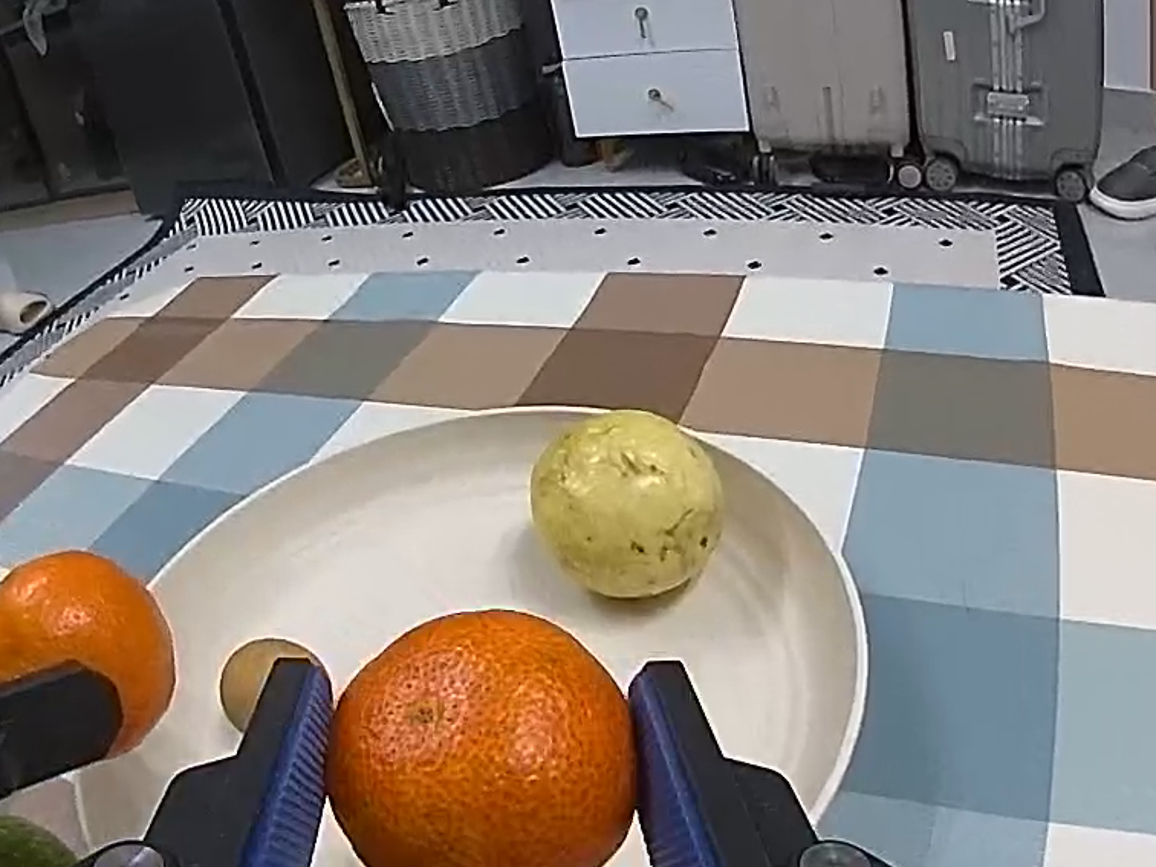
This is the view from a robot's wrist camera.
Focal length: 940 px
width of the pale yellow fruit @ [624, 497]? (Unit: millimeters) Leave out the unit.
45

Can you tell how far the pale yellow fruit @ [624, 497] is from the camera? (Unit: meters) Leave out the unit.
0.213

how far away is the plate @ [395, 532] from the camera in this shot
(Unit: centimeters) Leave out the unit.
27.2

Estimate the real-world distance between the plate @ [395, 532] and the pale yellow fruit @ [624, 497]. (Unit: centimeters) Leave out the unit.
8.4

